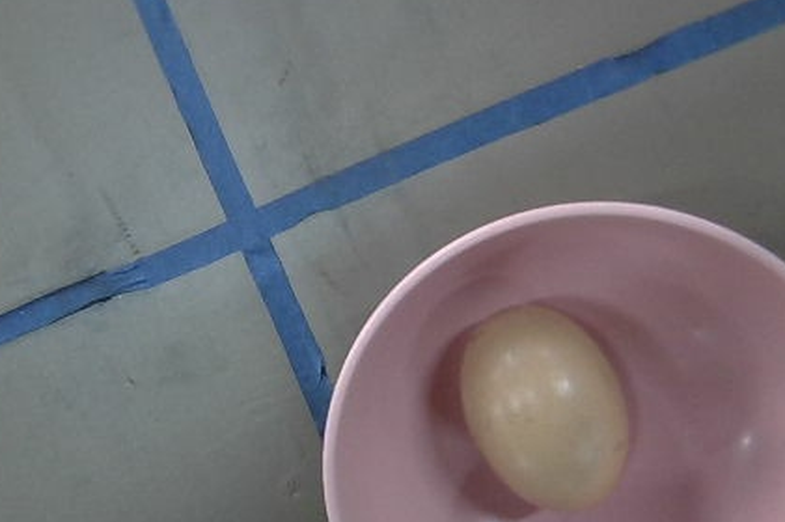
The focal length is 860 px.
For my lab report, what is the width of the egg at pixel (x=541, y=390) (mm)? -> 42 millimeters
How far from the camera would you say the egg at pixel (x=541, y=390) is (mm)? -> 229 millimeters
